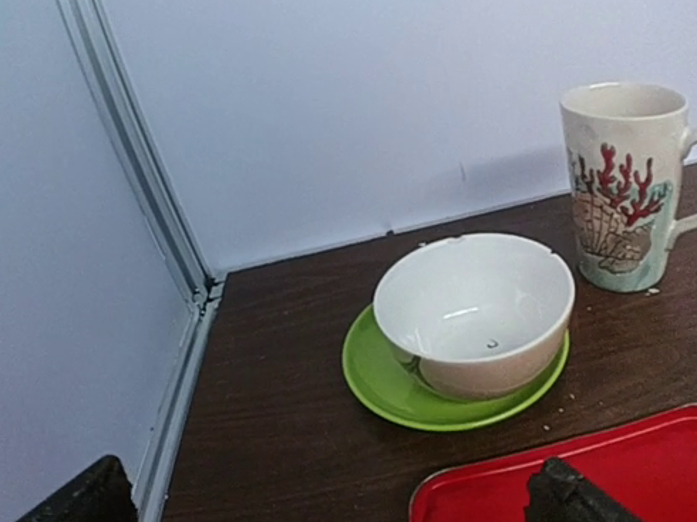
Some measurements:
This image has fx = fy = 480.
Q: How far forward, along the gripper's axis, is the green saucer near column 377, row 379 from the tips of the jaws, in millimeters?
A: Approx. 175mm.
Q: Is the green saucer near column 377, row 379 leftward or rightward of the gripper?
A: Right.
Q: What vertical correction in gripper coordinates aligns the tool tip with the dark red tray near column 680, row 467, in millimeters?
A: 98mm down.
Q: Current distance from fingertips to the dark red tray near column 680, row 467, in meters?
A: Approx. 0.219m.
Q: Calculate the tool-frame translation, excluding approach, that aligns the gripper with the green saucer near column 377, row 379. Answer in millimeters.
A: 31mm right; 117mm down.
